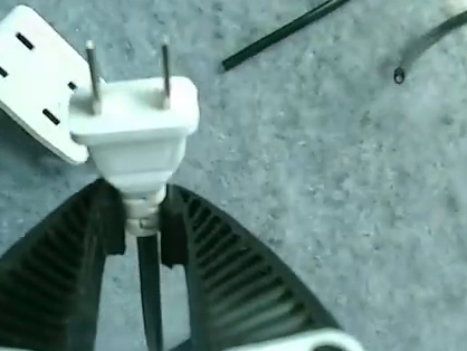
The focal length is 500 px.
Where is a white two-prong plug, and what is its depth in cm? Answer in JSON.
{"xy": [134, 125], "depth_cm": 9.8}
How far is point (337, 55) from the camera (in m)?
0.193
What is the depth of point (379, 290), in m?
0.202
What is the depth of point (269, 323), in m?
0.084
